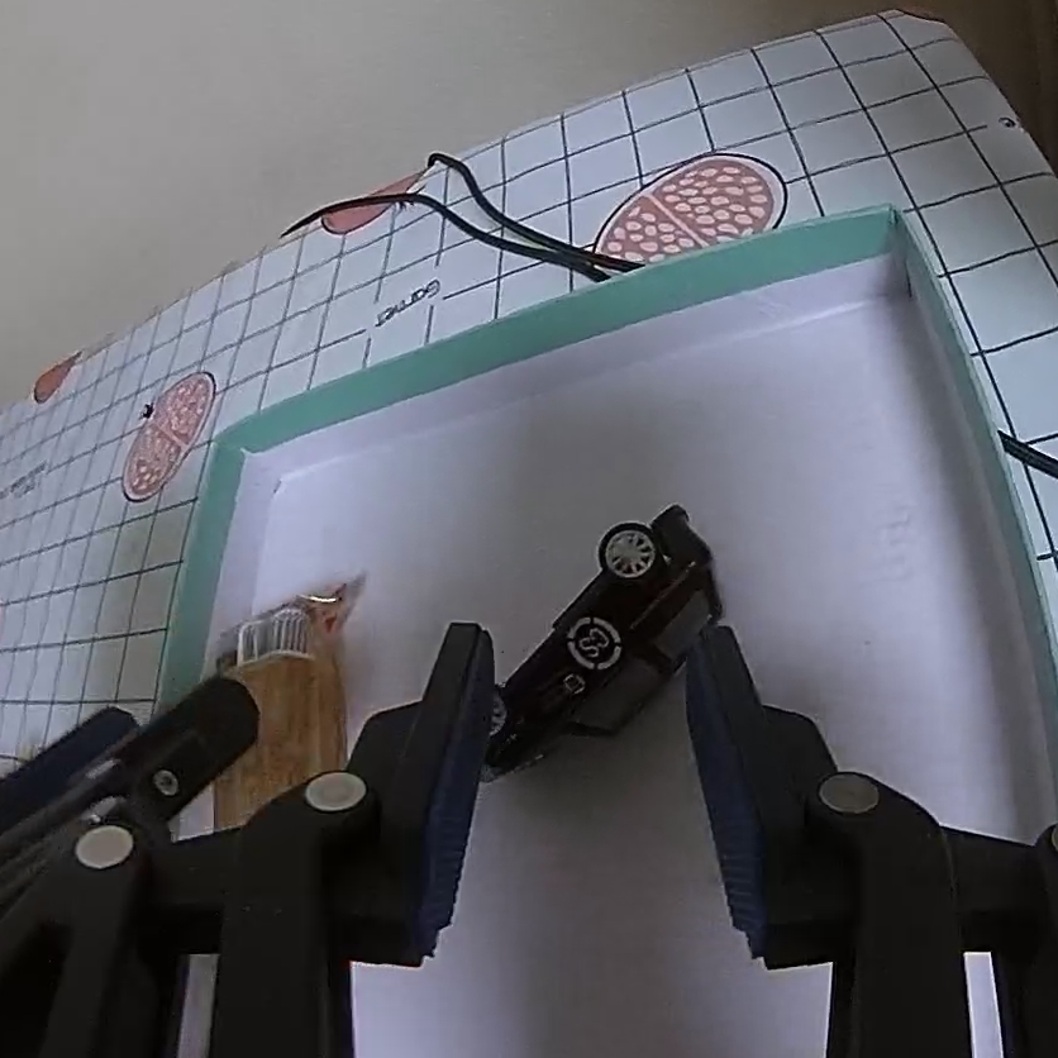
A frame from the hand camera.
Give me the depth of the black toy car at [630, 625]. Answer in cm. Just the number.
15.1
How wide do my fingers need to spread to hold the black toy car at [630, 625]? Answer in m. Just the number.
0.025
